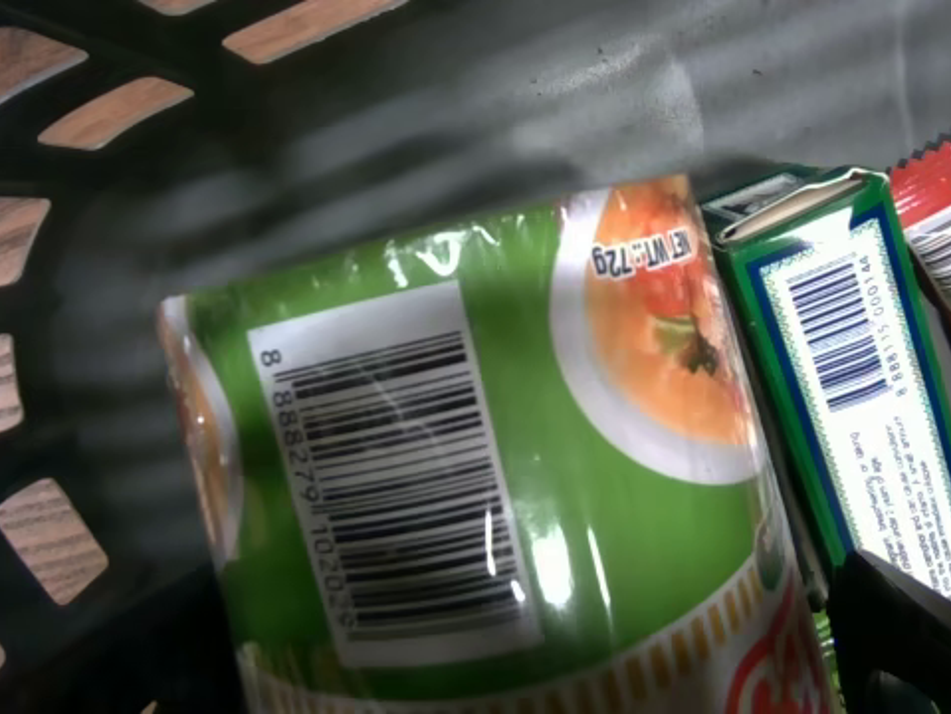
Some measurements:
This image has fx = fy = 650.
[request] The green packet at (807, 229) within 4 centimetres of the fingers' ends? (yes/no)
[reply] No.
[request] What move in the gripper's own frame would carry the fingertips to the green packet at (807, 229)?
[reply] Right by 3.8 centimetres, then up by 4.9 centimetres, then forward by 1.9 centimetres.
